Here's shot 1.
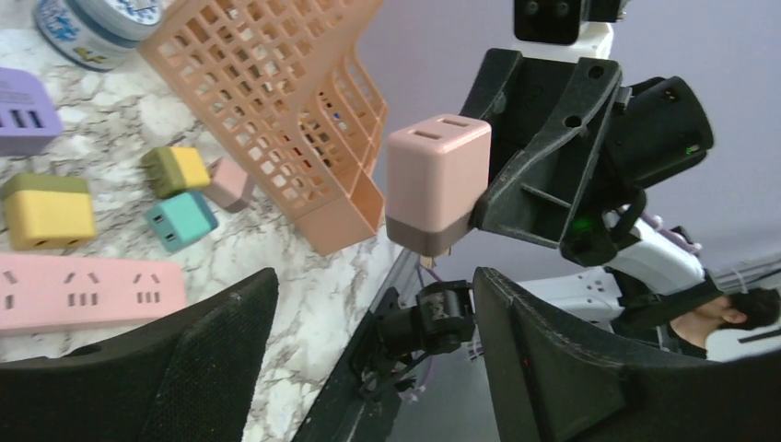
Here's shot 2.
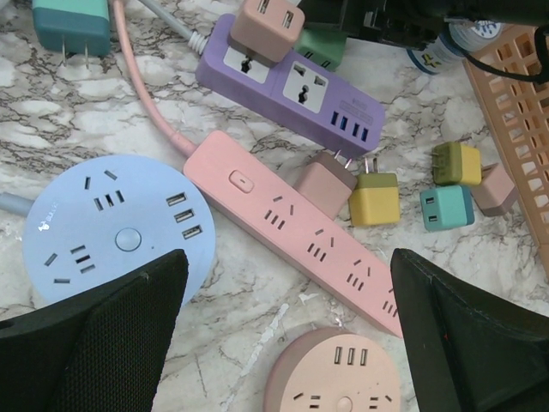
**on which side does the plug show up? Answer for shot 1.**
Left.

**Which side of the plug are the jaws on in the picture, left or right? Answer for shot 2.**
Left.

